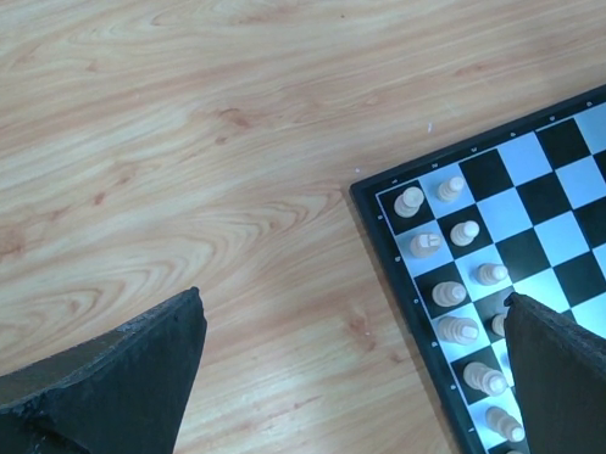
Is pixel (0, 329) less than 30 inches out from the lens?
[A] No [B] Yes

B

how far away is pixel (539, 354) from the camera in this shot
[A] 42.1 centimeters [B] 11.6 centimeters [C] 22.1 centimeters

B

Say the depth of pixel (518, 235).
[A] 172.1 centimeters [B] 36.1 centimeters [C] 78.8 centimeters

B

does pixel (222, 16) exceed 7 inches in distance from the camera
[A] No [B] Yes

B

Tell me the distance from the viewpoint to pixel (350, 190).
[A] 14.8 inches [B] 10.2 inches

A

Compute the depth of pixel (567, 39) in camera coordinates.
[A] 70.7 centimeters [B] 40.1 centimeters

B

